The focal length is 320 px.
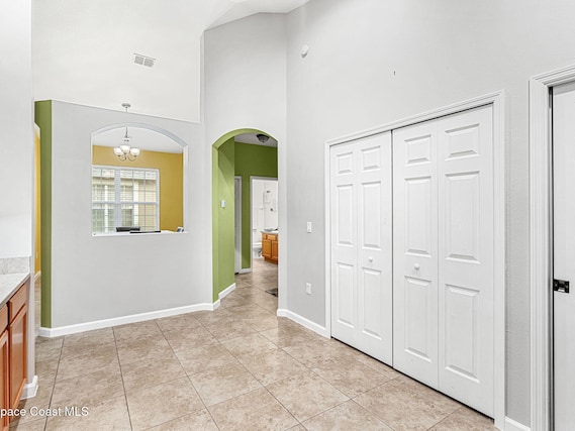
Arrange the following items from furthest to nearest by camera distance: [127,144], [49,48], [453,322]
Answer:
[127,144], [49,48], [453,322]

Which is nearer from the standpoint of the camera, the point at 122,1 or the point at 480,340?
the point at 480,340

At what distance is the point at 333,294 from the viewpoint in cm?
339

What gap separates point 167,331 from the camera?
357 centimetres

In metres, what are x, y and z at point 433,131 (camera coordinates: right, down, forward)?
(1.08, -0.63, 2.40)

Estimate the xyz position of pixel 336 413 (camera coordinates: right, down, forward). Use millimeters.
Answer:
(326, 1343, 2152)

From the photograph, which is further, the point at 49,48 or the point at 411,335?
the point at 49,48

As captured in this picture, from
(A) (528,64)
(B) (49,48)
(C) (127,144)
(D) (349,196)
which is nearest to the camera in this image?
(A) (528,64)

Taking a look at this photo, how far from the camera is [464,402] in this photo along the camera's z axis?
2.24 meters

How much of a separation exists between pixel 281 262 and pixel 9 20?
3431mm

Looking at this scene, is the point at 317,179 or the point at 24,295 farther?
the point at 317,179

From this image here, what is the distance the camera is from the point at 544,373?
1839 millimetres

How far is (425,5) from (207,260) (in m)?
3.63

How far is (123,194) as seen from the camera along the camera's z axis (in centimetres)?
816

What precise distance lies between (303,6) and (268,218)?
7607 millimetres

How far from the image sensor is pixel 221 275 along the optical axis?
16.3 feet

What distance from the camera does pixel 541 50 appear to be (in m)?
1.83

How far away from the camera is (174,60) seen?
4495mm

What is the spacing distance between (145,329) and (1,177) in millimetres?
2166

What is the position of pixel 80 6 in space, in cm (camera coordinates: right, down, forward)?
(-230, -232, 340)

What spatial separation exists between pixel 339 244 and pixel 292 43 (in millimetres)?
2555

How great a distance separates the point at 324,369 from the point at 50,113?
12.7 feet

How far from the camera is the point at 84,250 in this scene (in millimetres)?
3550
